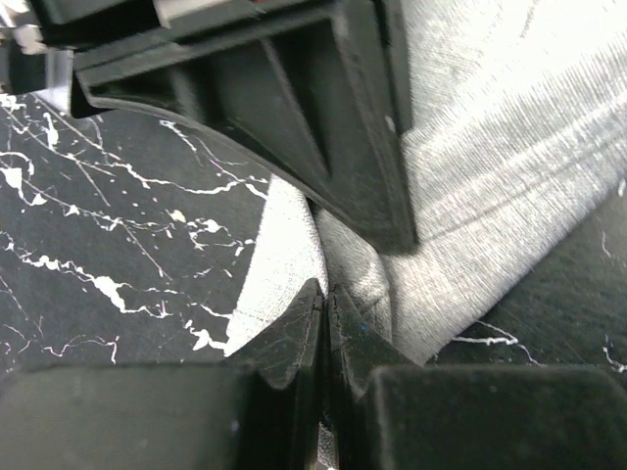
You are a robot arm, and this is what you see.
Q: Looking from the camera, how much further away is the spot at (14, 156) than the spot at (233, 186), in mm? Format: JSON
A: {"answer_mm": 81}
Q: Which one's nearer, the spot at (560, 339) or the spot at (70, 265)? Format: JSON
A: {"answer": "spot at (560, 339)"}
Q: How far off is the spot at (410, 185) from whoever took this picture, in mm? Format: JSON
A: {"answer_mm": 137}
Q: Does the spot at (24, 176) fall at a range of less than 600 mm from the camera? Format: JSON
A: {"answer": true}
